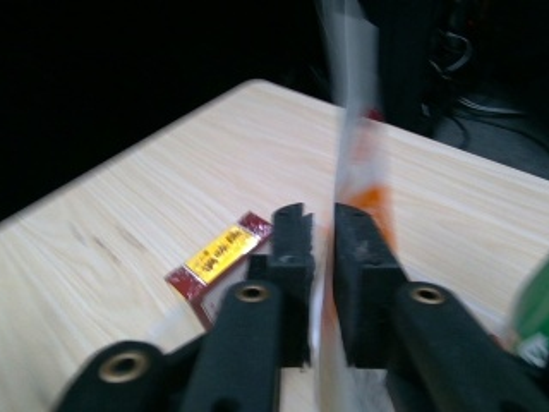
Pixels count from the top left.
Q: Of the spot at (433, 181) and the spot at (83, 162), which lies nearer to the camera?
A: spot at (433, 181)
Q: What's the camera's distance to the spot at (215, 114)? Use meters. Digits only.
A: 0.546
Q: Checking: how far is the spot at (506, 301) from my camera right now? Use meters. Digits only.
A: 0.284
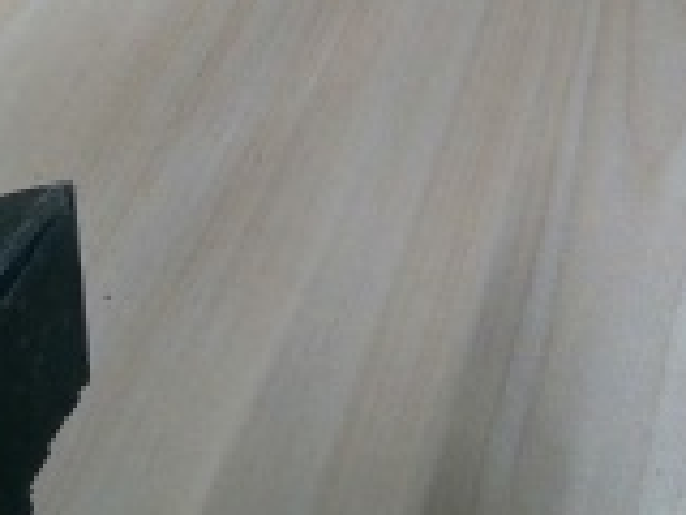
Q: What's the camera's distance to the spot at (538, 388)? Use meters. Digits only.
A: 0.151
Q: Checking: how far is the spot at (426, 302) from my camera right now? Use meters. Digits only.
A: 0.156
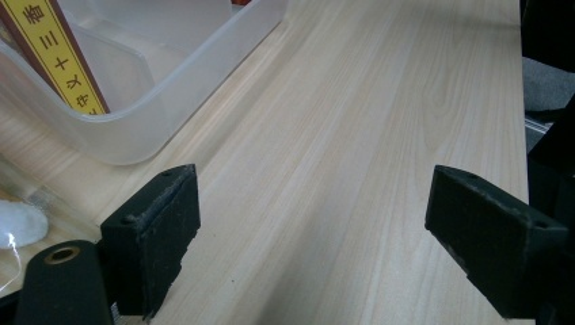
Q: What's the camera's distance to the spot at (336, 310)? Use meters. Digits only.
A: 0.145
Q: Checking: how far is the spot at (555, 275) from my camera right now? Use meters. Digits only.
A: 0.063
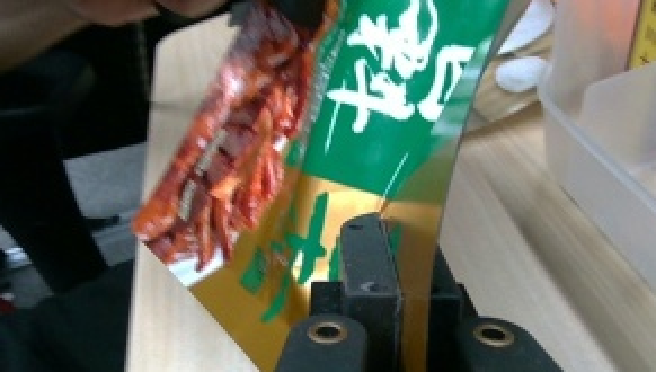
Q: What's the camera's distance to the spot at (476, 231)? Use meters. Digits only.
A: 0.232
Q: Checking: how far is the spot at (542, 43) from my camera right now? Use meters. Digits only.
A: 0.285
